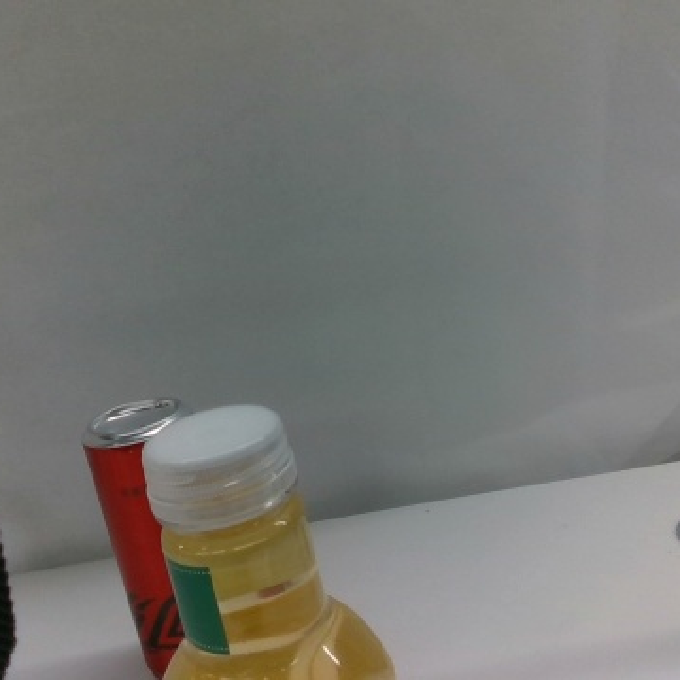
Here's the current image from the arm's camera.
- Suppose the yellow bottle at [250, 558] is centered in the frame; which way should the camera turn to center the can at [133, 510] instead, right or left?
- Left
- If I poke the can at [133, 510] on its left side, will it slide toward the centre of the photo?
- Yes
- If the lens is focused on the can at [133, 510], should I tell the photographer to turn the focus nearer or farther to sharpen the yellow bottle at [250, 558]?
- Nearer
